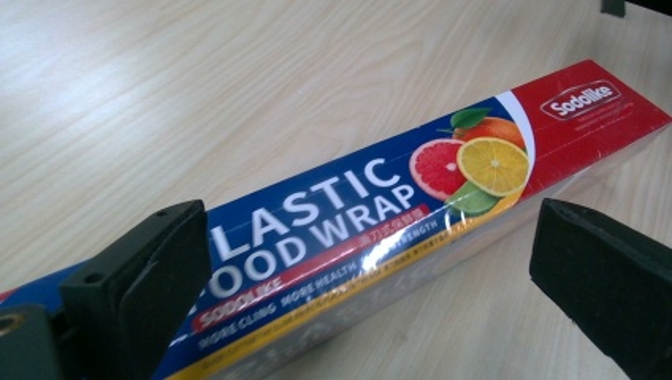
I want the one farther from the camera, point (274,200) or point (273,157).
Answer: point (273,157)
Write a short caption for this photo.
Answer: A long, colourful box lies diagonally on a pale wood-grain surface between two black gripper fingers.
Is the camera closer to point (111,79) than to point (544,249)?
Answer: no
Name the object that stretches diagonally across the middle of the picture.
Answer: It is a box of Sodolike plastic food wrap.
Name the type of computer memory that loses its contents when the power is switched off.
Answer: RAM (volatile memory)
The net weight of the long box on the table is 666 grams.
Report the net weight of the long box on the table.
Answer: The long box on the table has a net weight of 666 grams.
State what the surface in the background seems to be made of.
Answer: Light wood or wood-look laminate
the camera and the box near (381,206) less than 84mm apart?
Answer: no
